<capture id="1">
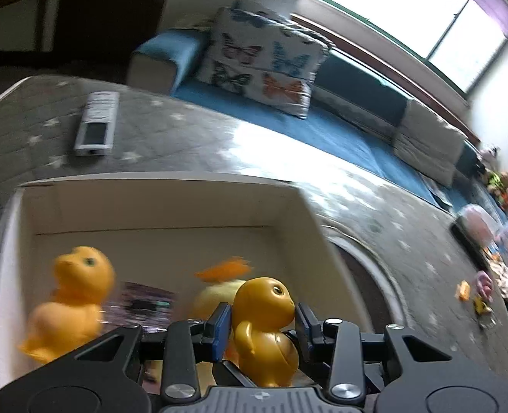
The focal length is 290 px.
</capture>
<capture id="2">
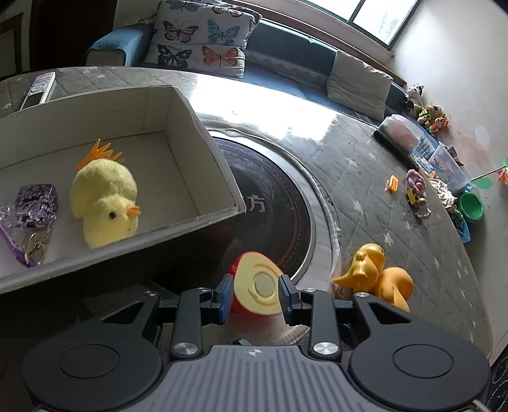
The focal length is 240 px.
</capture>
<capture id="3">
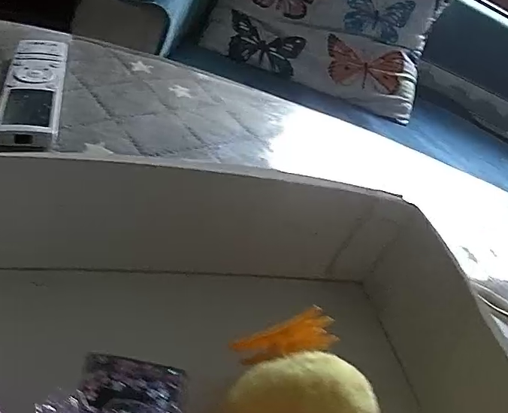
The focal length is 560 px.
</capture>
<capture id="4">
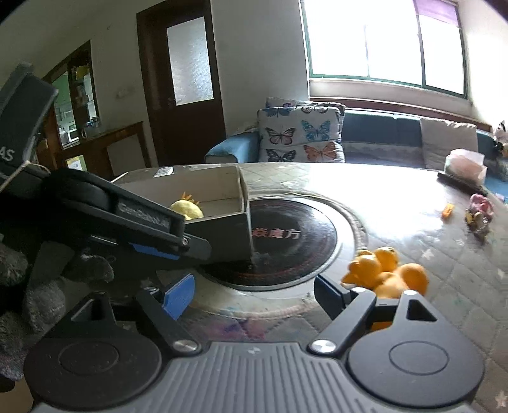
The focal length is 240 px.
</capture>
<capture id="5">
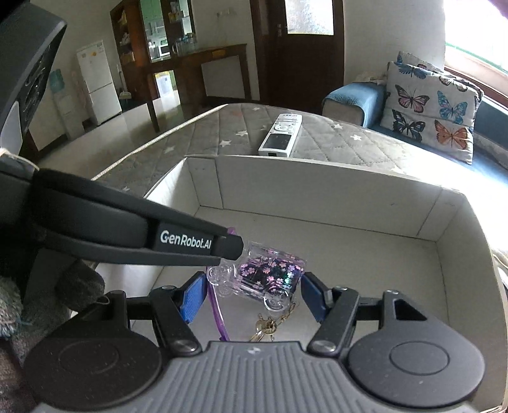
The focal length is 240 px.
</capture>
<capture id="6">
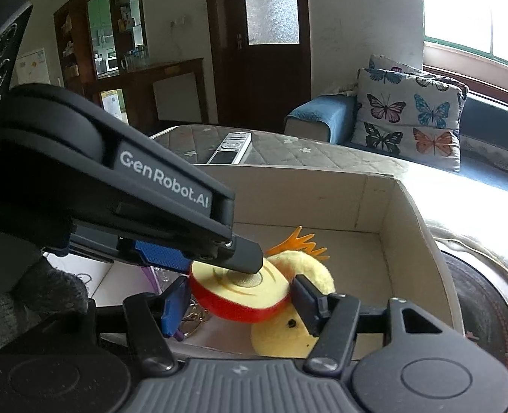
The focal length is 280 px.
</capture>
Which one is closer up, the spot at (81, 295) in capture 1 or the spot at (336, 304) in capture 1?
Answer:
the spot at (81, 295) in capture 1
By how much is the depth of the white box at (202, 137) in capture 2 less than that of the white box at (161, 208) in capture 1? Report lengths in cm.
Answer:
6.0 cm
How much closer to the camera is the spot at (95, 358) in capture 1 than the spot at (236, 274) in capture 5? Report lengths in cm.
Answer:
5.5 cm
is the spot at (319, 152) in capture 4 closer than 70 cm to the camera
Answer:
no
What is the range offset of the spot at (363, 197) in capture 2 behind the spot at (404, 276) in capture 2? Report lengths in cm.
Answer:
14.1 cm
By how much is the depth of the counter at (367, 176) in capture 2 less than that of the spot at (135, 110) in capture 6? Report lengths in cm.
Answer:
216.5 cm
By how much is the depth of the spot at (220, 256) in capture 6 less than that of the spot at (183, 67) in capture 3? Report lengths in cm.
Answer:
41.5 cm
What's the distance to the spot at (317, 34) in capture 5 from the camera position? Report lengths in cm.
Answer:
151.0 cm
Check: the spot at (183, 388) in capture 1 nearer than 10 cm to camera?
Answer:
yes
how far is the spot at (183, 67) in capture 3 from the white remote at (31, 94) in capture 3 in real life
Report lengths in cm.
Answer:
17.8 cm
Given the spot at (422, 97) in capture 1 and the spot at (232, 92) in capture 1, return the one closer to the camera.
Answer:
the spot at (232, 92) in capture 1
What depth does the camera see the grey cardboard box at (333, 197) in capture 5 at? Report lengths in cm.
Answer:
19.6 cm
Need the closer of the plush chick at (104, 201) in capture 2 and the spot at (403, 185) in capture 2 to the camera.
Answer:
the plush chick at (104, 201) in capture 2
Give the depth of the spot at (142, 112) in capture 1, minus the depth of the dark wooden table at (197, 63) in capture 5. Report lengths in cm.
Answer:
-115.2 cm
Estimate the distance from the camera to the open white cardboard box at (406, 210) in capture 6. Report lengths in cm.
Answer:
21.3 cm
